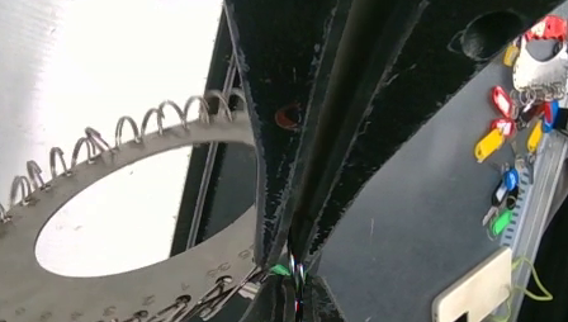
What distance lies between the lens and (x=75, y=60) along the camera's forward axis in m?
0.339

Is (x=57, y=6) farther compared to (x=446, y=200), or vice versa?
(x=446, y=200)

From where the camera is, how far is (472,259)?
2.217ft

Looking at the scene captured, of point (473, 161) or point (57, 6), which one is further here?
point (473, 161)

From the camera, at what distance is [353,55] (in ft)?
0.296

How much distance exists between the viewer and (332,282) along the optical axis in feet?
1.694

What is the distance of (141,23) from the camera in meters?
0.360

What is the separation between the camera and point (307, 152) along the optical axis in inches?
4.13

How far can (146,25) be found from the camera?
1.190 feet

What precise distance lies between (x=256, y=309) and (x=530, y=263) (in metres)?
0.769

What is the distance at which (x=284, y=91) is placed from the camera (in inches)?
3.64

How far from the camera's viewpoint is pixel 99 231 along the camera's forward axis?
1.188 feet

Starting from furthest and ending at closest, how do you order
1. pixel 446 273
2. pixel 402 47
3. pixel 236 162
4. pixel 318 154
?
pixel 446 273 → pixel 236 162 → pixel 318 154 → pixel 402 47

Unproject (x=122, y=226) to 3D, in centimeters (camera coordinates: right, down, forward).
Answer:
(-10.8, 4.4, 37.2)

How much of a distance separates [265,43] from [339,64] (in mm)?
14

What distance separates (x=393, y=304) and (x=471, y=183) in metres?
0.173

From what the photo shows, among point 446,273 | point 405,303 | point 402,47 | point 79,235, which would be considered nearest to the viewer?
point 402,47

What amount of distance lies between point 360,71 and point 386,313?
53.0 centimetres

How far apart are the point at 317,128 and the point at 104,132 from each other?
282mm

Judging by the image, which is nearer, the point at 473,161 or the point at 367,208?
the point at 367,208

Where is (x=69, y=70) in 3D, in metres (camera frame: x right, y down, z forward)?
(-0.127, -0.053, 0.337)

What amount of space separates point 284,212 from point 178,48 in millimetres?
282

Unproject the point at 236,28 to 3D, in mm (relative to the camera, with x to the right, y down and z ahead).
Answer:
(-7, -19, 84)
